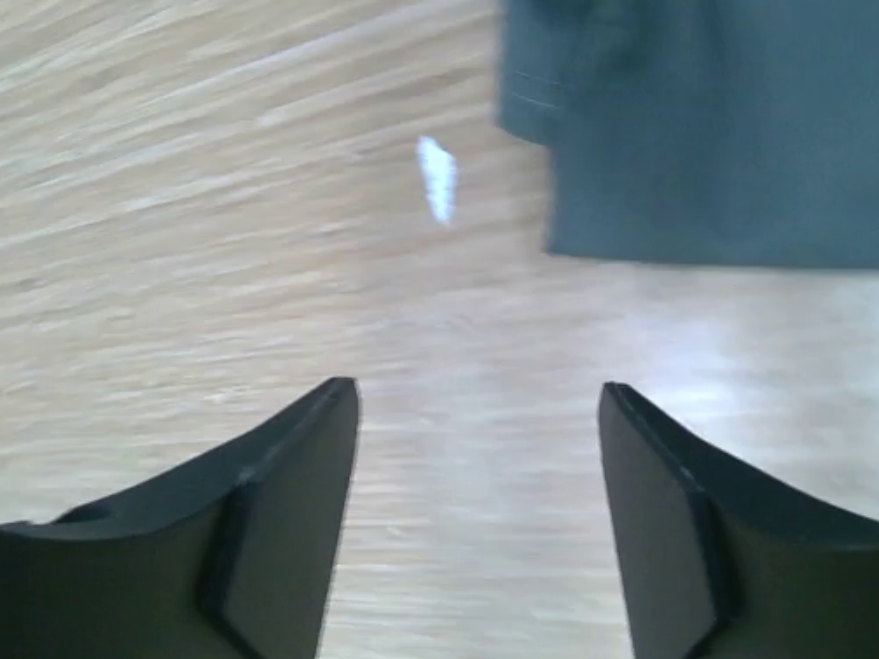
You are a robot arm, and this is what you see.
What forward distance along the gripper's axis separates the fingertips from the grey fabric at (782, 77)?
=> 86 mm
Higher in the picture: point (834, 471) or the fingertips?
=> the fingertips
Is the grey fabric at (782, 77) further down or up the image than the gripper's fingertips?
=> up
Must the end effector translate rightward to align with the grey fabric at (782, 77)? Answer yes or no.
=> yes
